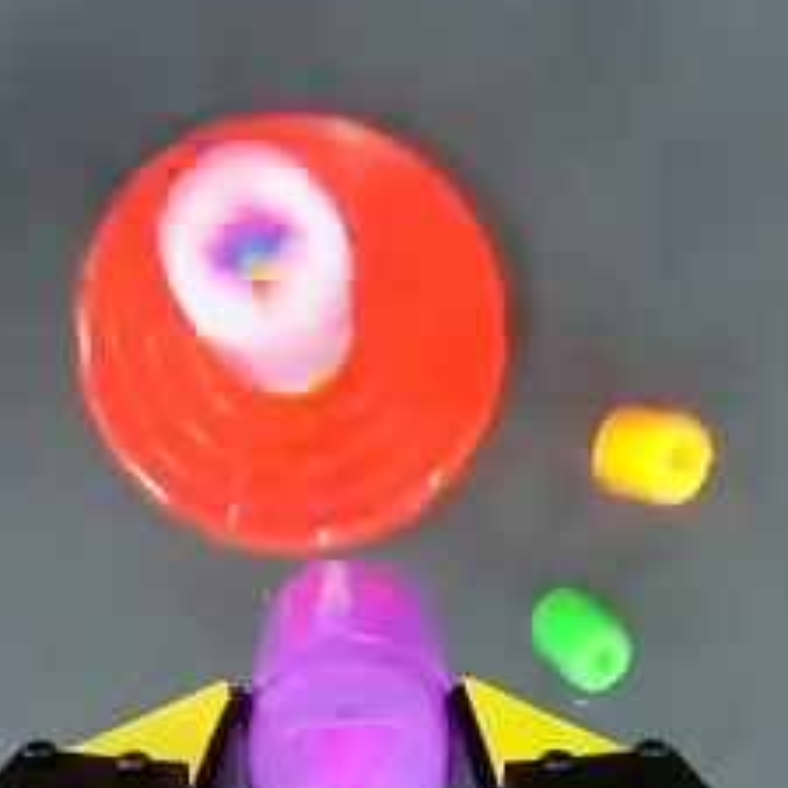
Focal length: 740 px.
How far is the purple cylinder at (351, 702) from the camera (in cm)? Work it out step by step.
Physical span ~ 2.9 cm
Opposite edges: (253, 702), (446, 702)
Apparent span = 446 - 253 = 193 px
Distance from the camera = focal length * physical span / apparent span = 740 * 2.9 / 193 = 11.1 cm
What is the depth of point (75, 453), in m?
0.298
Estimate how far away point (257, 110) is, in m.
0.292
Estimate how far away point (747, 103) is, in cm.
29.9
